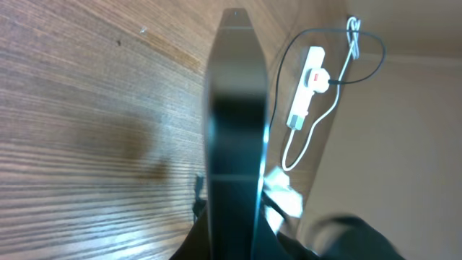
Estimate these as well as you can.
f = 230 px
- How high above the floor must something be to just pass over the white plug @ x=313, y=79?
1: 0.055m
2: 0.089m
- 1: 0.055m
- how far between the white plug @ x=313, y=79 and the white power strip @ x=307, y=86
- 0.025m.
